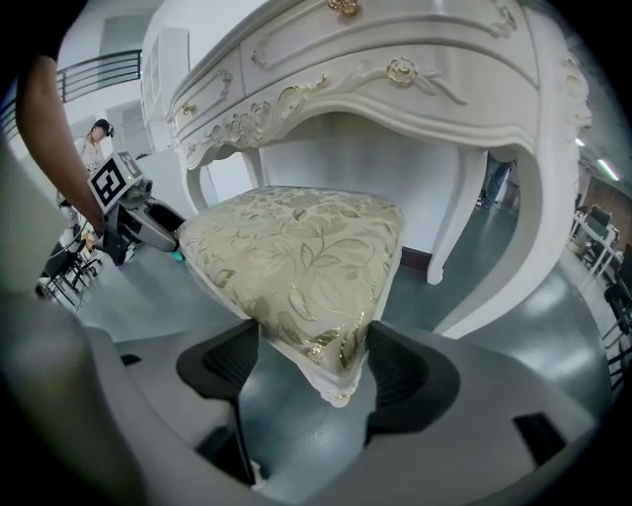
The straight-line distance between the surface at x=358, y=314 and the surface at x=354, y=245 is 5.2 cm.
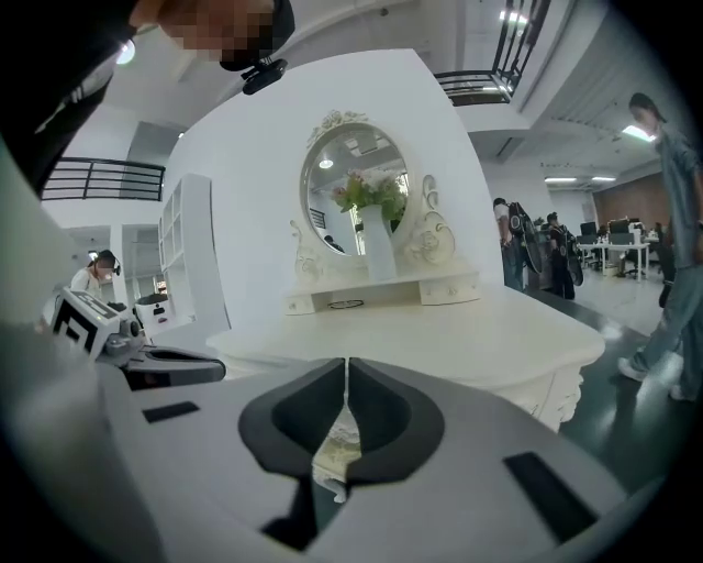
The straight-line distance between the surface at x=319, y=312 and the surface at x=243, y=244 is 65.7 cm.
